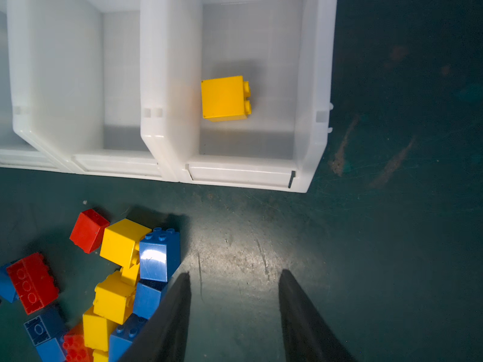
Operator: If a vertical line is drawn on the image halfway between the yellow brick at (99, 327) and the yellow lego at (224, 92), is the yellow brick at (99, 327) to its right or left?
Robot: Left
Operator: Cropping steadily from the right border, which object starts losing pixels first: the yellow brick at (99, 327) or the yellow lego at (224, 92)?
Robot: The yellow lego
Operator: If only the blue lego at (159, 246) can be moved, which way, left or right, should it go in the camera image to line up with the gripper?
Robot: Right
Operator: Does a band rising from the image's bottom edge touch the yellow brick at (99, 327) before it touches the blue lego at (159, 246)?
Robot: Yes
